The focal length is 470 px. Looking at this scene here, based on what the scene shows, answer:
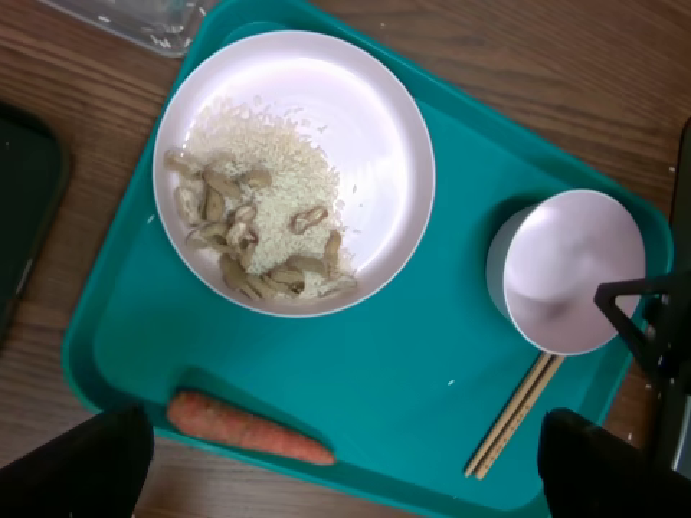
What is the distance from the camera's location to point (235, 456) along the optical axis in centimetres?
32.6

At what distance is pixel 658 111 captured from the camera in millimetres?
391

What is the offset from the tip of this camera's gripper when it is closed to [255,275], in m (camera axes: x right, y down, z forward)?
(-0.059, -0.023, 0.217)

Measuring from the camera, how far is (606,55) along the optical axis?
37.4 cm

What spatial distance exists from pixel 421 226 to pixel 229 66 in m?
0.165

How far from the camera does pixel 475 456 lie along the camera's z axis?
383 millimetres

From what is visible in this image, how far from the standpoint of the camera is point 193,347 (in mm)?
324

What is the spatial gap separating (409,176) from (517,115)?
0.349ft

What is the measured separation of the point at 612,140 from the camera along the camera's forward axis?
15.13 inches

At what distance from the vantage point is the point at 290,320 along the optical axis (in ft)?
1.105

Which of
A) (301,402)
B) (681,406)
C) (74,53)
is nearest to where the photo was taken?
(74,53)

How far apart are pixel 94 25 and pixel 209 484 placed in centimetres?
32.1

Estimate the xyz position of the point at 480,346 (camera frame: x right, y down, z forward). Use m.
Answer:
(0.108, 0.070, 0.374)

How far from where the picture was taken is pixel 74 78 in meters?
0.292

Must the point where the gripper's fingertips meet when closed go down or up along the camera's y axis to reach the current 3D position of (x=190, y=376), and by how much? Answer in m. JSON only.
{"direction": "down", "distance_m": 0.048}

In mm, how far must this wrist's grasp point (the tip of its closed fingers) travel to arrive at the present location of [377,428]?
287

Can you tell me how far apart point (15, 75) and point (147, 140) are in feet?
0.274

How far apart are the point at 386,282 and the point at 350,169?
0.275 feet

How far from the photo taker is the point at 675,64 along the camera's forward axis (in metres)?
0.389

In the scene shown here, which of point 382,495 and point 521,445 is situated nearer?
point 382,495

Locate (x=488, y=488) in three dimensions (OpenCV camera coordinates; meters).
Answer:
(0.122, 0.195, 0.393)

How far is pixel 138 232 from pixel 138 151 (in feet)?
0.173

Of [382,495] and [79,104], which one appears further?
[382,495]

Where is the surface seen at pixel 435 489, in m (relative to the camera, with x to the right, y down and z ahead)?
(0.074, 0.190, 0.382)

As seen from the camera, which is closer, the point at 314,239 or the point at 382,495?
the point at 314,239

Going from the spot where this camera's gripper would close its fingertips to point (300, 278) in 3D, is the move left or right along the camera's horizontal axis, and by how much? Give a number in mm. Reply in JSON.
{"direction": "left", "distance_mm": 30}

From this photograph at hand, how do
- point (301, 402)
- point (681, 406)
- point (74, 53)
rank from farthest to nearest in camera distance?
point (681, 406), point (301, 402), point (74, 53)
